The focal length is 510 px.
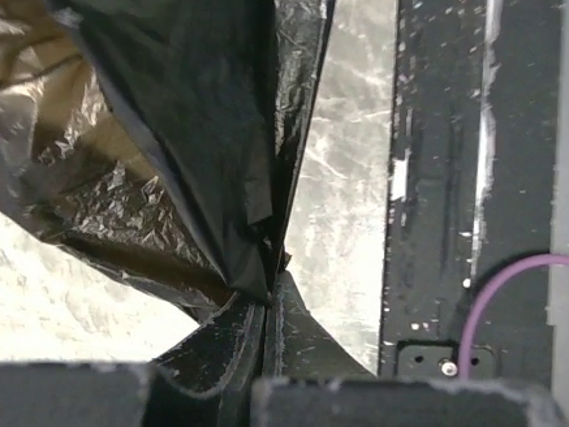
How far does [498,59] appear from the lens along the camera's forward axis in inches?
14.23

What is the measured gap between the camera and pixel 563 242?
1.194 feet

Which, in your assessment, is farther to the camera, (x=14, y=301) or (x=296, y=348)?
(x=14, y=301)

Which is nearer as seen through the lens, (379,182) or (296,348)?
(296,348)

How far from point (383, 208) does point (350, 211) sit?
0.078ft

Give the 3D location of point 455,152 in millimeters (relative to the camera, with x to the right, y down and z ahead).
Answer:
(123, -44, 365)

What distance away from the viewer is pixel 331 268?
37.1 centimetres

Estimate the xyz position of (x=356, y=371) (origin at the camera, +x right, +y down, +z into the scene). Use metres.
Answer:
(0.011, 0.025, 0.079)

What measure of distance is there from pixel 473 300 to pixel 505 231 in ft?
0.181

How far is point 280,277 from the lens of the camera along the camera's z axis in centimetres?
13.5

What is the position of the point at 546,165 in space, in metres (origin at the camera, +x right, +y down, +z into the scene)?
(0.189, -0.034, 0.362)

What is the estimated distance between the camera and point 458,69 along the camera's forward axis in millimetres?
364

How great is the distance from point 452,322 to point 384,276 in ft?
0.195

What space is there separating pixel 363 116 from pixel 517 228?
0.451 ft

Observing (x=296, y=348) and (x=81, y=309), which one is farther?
(x=81, y=309)

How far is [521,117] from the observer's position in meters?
0.362

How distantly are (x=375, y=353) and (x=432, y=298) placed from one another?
58 mm

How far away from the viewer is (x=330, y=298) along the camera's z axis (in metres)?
0.371

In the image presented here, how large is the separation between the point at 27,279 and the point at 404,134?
0.966 feet

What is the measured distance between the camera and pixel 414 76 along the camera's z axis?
365 millimetres

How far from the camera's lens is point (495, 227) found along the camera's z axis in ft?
1.195
